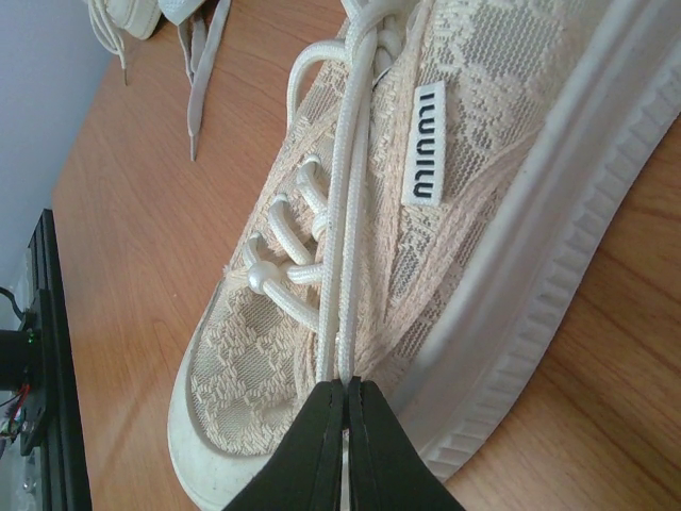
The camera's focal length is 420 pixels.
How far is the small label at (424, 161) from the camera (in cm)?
8.6
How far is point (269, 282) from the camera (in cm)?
11.6
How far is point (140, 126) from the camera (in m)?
0.41
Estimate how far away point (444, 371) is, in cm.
9.6
